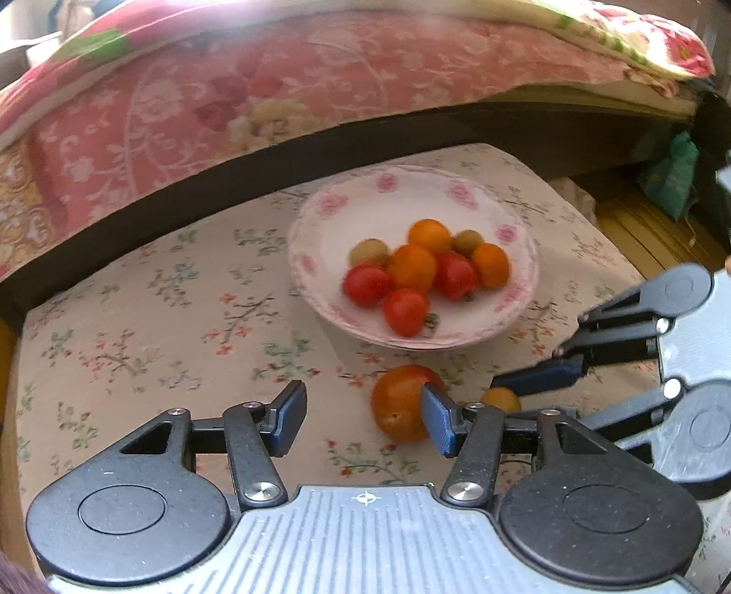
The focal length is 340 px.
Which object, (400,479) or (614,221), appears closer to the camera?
(400,479)

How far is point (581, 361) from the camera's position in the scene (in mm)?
155

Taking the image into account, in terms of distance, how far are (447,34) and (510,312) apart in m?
0.31

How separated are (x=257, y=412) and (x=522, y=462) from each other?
16.4 cm

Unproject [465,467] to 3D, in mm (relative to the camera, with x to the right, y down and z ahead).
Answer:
(21, 36, 64)

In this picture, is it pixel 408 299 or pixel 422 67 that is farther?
pixel 422 67

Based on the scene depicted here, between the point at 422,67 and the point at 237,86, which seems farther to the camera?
the point at 422,67

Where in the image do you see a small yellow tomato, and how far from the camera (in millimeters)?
(503, 398), 176 millimeters

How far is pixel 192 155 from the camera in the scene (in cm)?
25.4

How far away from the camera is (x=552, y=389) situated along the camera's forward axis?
17.0 cm

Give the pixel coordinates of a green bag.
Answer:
(672, 178)

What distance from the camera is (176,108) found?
226 mm

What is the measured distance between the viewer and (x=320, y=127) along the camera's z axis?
292 millimetres

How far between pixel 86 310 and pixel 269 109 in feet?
0.80

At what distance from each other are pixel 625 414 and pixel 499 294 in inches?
5.52

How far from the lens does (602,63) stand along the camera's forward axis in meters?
0.38

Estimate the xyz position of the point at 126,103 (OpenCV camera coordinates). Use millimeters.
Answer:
(-199, -164, 203)

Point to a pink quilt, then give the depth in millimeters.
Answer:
(228, 100), 242 millimeters

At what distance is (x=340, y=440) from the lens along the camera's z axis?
0.19 metres

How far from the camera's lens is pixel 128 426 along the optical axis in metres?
0.18

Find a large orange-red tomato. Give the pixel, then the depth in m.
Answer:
(397,404), 0.170 m
